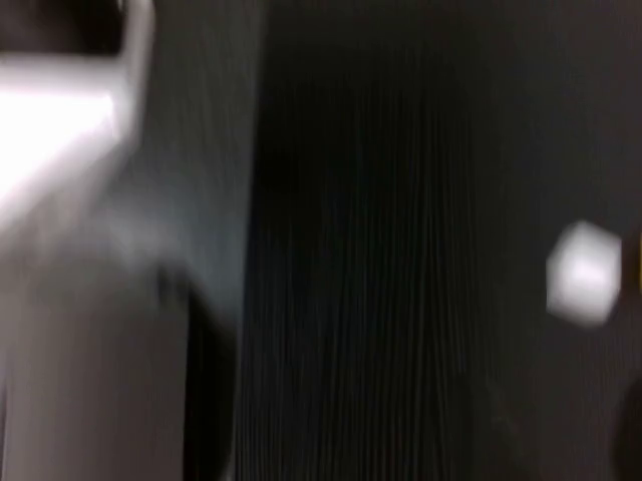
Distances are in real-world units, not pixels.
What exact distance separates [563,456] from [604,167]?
0.665 ft

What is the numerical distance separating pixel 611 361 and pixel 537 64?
218 millimetres

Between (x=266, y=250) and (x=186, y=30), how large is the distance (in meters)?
0.175

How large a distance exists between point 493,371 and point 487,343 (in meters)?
0.019

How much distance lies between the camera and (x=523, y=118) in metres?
0.442

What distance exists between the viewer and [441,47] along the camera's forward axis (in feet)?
1.477

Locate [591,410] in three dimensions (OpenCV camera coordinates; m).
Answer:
(0.185, 0.108, 0.406)

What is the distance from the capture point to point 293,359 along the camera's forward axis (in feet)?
1.333

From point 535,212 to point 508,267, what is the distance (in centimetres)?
4.4

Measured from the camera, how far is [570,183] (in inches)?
17.09

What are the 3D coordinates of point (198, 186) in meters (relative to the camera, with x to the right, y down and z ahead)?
(-0.081, -0.043, 0.427)

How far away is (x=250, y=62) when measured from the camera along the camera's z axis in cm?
44.5

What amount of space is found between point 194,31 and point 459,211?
0.769 ft

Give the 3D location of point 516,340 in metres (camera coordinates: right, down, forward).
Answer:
(0.138, 0.063, 0.414)

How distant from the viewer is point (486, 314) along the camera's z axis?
1.365 feet

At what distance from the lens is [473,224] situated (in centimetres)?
42.7

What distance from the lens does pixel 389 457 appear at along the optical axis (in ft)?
1.298

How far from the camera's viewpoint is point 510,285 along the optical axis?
0.420 metres
